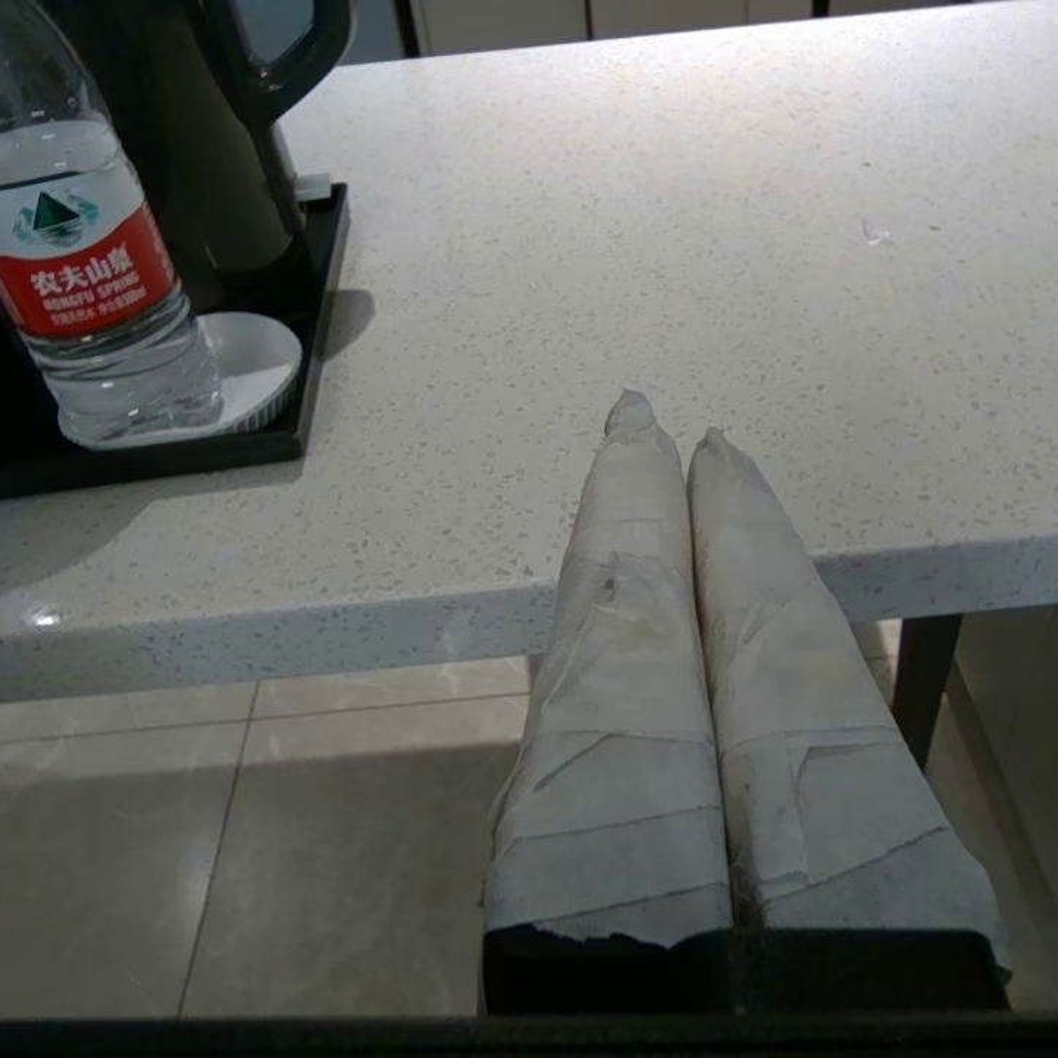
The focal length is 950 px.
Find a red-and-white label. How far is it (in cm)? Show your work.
Pixel: (65, 237)
Endpoints: (39, 183), (100, 328)
Size in pixels = √((100 − 39)² + (328 − 183)²) = 157 px
Real size ≈ 5.3 cm
Depth = focal length × real size / size in pixels = 950 × 5.3 / 157 = 32.1 cm
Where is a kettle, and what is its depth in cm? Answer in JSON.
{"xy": [203, 97], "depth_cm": 40.8}
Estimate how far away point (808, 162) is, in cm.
56.4
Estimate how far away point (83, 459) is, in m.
0.380
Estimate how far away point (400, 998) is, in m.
1.097
